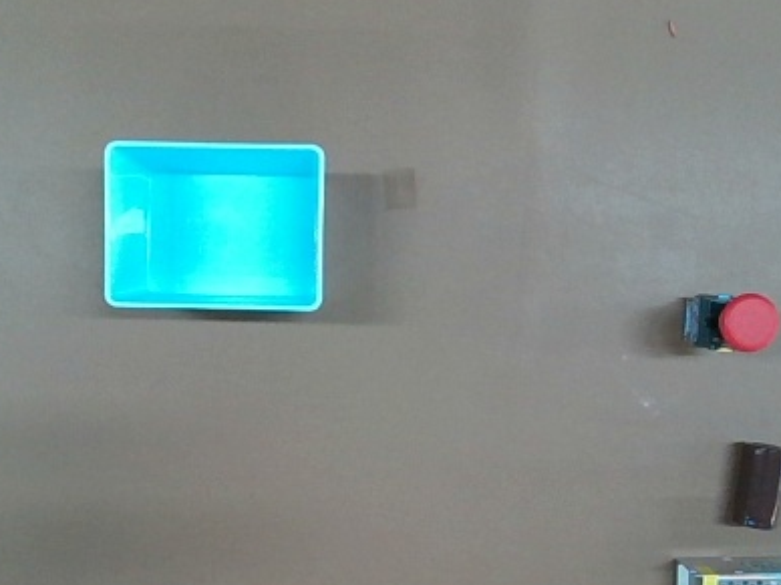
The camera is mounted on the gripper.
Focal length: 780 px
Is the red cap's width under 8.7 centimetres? Yes
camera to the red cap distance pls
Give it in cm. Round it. 51
